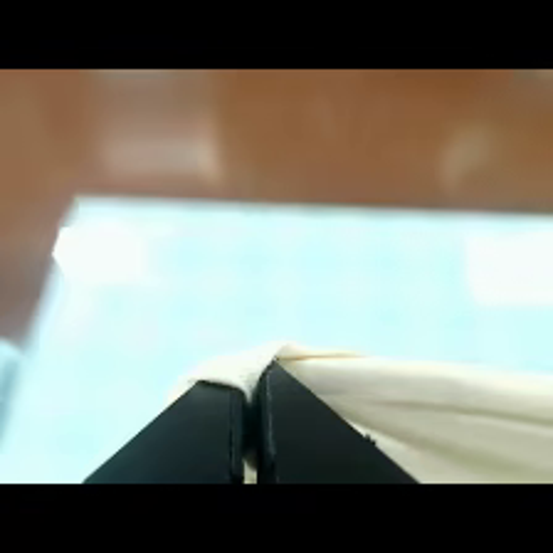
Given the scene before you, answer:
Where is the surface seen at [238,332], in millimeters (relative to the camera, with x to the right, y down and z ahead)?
(-21, 51, 652)

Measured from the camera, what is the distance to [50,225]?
0.744 m

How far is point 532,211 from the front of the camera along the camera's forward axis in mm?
745

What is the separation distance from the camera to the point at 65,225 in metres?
0.743

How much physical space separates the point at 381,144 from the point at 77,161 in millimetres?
417

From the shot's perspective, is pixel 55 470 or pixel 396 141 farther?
pixel 396 141

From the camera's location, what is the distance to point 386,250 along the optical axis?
0.719m

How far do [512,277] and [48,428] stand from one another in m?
0.539

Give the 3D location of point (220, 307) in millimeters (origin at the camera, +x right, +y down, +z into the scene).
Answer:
(-41, 24, 669)

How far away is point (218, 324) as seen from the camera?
2.154 feet

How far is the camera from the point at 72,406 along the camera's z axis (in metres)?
0.603

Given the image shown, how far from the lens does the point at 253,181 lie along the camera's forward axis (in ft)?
2.566

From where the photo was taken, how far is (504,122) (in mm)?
839

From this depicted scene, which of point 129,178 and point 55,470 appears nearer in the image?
point 55,470

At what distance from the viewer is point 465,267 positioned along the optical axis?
2.302 feet

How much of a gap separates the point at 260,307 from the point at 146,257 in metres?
0.151

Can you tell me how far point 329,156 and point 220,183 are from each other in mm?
154

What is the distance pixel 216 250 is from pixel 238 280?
2.02 inches

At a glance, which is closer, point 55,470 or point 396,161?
point 55,470

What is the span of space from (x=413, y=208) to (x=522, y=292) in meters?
0.165

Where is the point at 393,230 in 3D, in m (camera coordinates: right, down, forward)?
(0.168, -0.068, 0.730)
